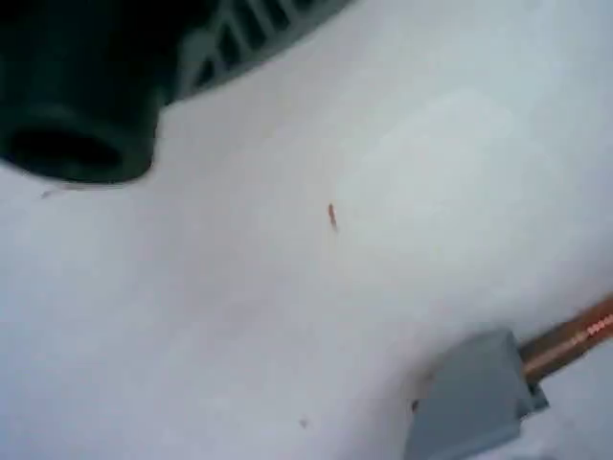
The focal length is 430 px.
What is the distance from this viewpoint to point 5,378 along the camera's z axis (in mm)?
193

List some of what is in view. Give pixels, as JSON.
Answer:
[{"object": "sleeve", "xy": [81, 115]}]
